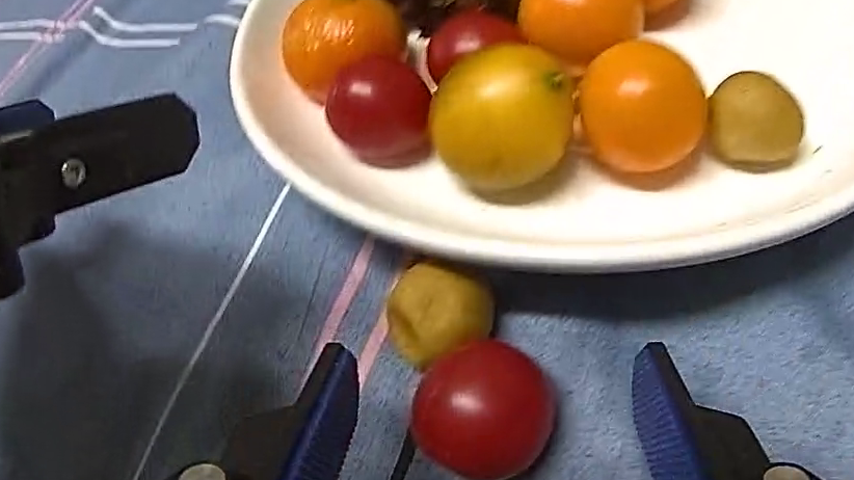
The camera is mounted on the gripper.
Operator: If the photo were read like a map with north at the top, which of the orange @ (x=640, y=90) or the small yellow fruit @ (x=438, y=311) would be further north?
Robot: the orange
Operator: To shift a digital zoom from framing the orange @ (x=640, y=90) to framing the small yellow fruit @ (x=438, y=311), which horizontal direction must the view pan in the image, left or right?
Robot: left
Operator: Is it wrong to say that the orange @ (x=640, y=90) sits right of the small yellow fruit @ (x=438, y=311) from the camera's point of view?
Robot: no
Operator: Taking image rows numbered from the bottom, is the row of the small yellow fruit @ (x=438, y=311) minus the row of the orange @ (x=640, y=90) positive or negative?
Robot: negative
